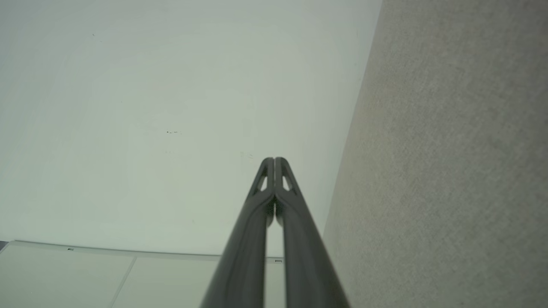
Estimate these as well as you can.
Input: For this image, determine the depth of the spot at (120, 129). Use cm. Just the number.
Output: 64.4
Input: Estimate depth: the spot at (363, 208). Use cm. Just the number.
Output: 31.5
Input: Which has the larger depth value, the spot at (240, 116) or the spot at (349, 264)?
Output: spot at (240, 116)
